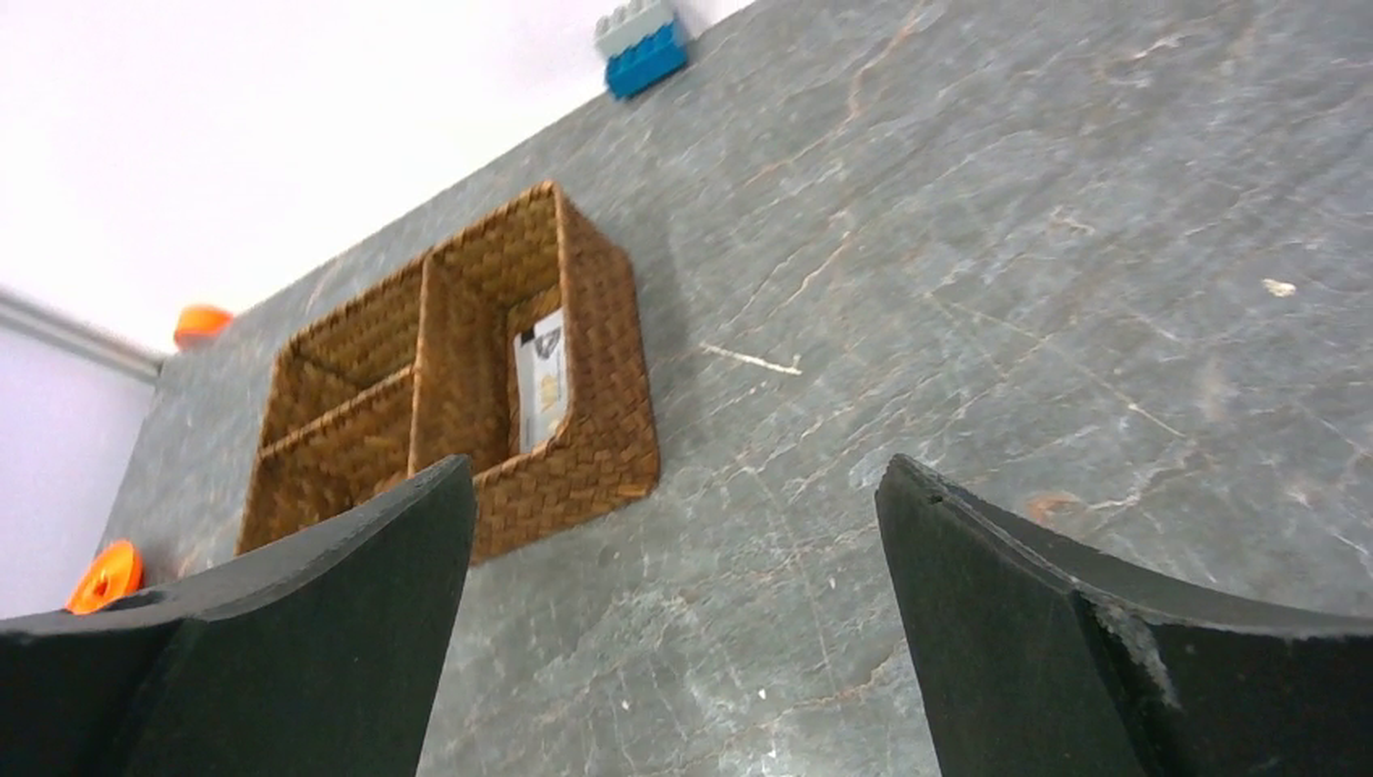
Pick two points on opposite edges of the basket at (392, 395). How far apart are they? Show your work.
Real size ≈ 27.5 cm
Edges: (251, 475), (639, 323)
Size in pixels = √((639 - 251)² + (475 - 323)²) = 417 px
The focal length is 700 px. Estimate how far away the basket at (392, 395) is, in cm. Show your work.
Depth = focal length · real size / size in pixels = 700 · 27.5 / 417 = 46.2 cm
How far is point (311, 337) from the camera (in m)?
0.50
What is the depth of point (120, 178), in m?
0.65
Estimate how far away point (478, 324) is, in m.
0.48
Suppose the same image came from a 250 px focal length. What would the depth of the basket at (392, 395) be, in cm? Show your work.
Depth = focal length · real size / size in pixels = 250 · 27.5 / 417 = 16.5 cm
